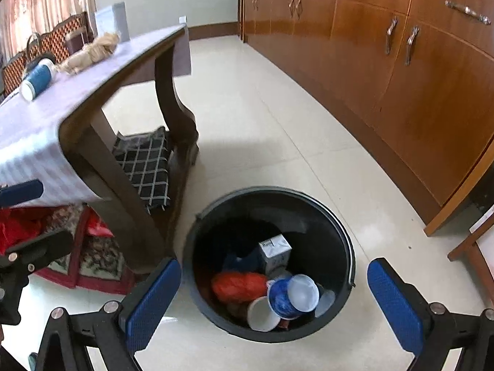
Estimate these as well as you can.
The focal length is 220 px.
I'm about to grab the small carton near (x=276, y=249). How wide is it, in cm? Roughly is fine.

Looks like 6 centimeters.

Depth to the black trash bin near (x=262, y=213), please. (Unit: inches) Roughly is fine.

Looks like 16 inches.

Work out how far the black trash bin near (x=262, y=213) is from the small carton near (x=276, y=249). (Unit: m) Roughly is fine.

About 0.08 meters.

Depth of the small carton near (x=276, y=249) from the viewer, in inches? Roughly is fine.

16 inches.

